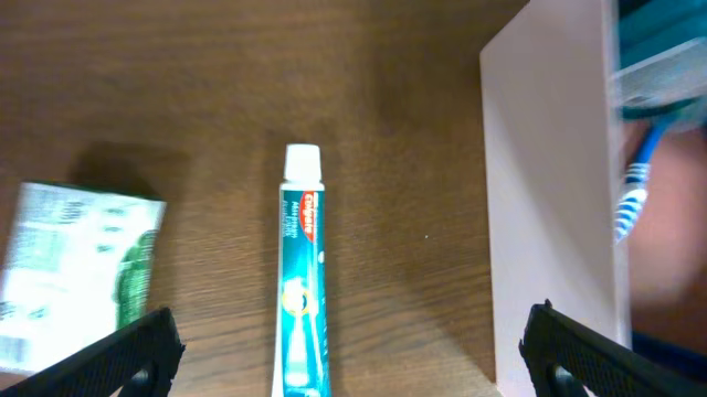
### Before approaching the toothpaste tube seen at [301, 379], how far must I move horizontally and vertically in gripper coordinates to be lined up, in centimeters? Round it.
The alignment correction needed for the toothpaste tube seen at [301, 379] in the gripper's own frame is 3 cm left and 9 cm down.

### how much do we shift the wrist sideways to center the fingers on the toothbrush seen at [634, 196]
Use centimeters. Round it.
Around 16 cm right.

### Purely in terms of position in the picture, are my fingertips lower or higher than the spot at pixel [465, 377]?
In the picture, the fingertips appear higher than the spot at pixel [465, 377].

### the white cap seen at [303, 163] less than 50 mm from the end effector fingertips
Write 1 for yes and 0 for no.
0

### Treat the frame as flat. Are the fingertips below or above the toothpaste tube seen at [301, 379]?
In the frame, the fingertips are above the toothpaste tube seen at [301, 379].

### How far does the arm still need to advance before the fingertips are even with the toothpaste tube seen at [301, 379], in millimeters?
51 mm.

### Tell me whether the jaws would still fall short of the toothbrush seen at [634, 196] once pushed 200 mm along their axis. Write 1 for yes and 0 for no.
0

